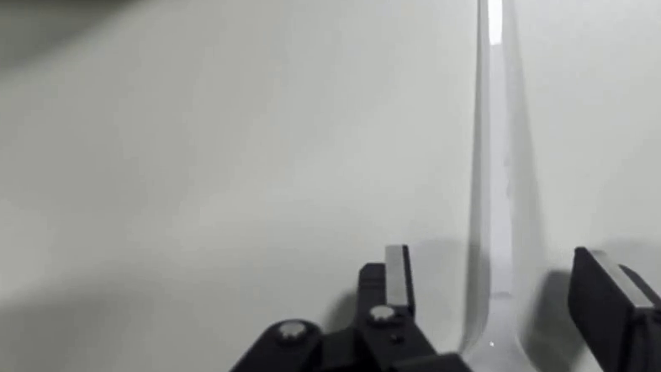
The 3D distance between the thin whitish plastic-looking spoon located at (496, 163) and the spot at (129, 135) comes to 10.9 centimetres.
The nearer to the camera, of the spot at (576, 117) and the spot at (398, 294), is the spot at (398, 294).
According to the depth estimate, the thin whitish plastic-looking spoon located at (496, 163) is 16.9 centimetres from the camera.
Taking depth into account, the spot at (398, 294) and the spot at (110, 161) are 9.8 centimetres apart.
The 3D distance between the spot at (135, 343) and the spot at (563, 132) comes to 14.1 centimetres.
